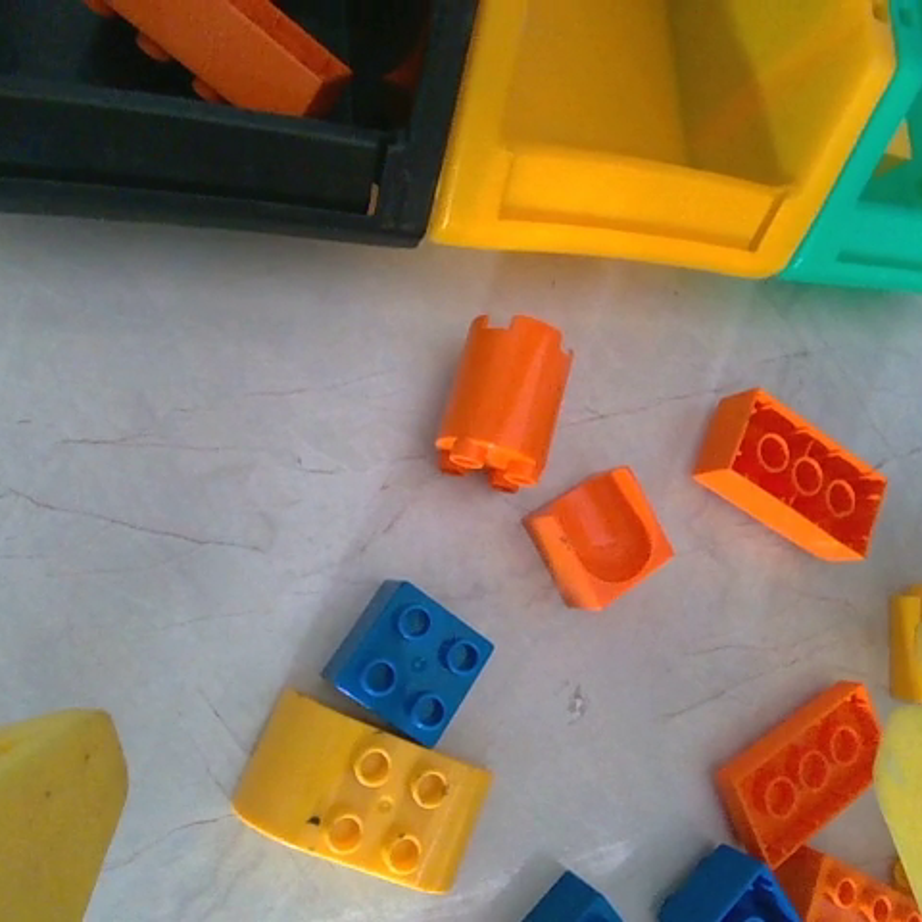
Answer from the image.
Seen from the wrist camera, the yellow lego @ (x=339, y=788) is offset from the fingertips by 1.5 inches left.
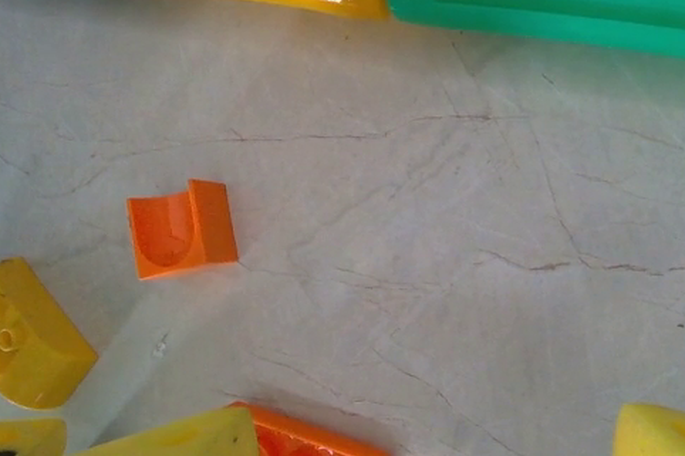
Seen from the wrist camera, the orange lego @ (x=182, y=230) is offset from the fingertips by 3.6 inches left.
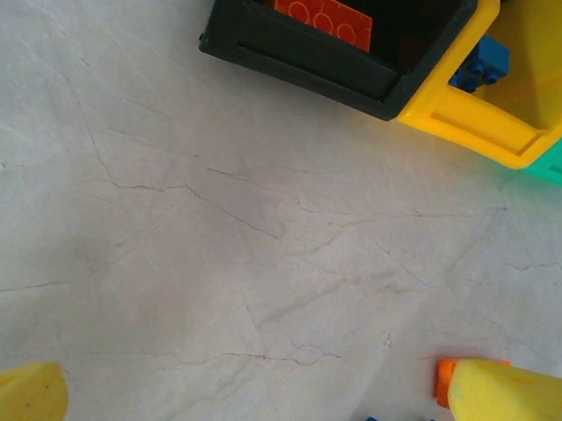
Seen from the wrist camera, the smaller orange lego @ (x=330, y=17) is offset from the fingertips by 1.7 inches right.
